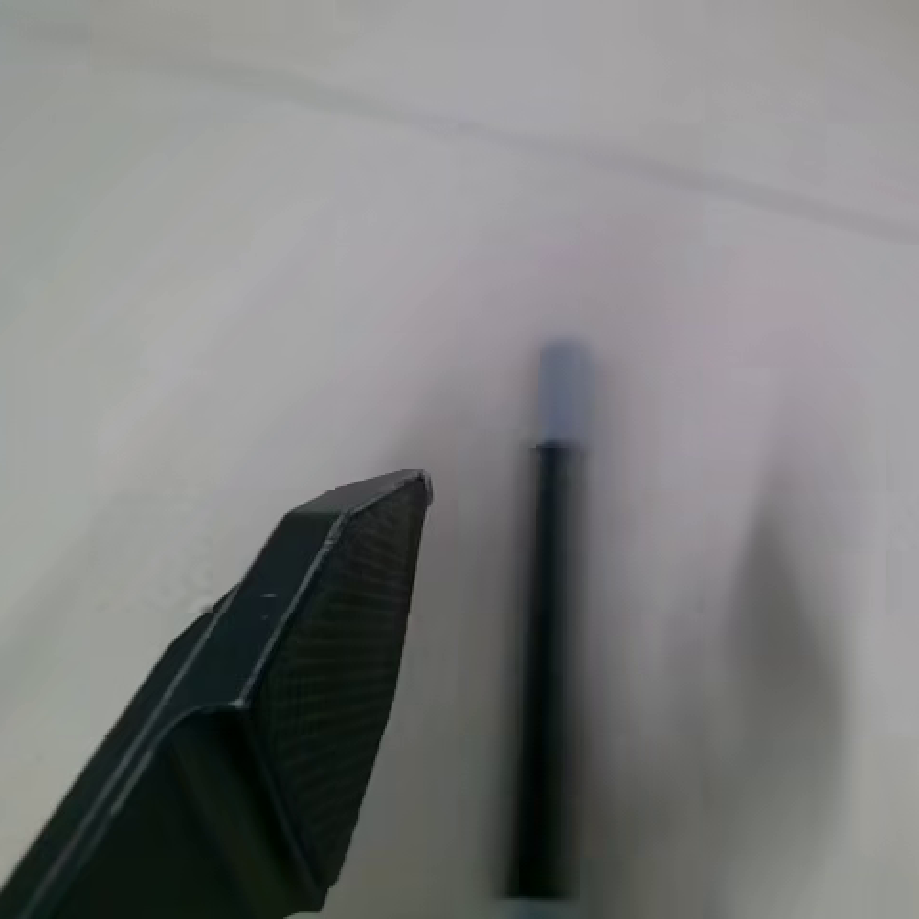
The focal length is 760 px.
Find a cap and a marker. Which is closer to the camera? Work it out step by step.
Cap: at (563, 389), depth: about 15.4 cm
Marker: at (540, 651), depth: about 12.3 cm
Compare the depths: 12.3 < 15.4
Answer: marker
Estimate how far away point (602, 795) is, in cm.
11.4
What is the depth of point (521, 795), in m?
0.11
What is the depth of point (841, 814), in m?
0.12
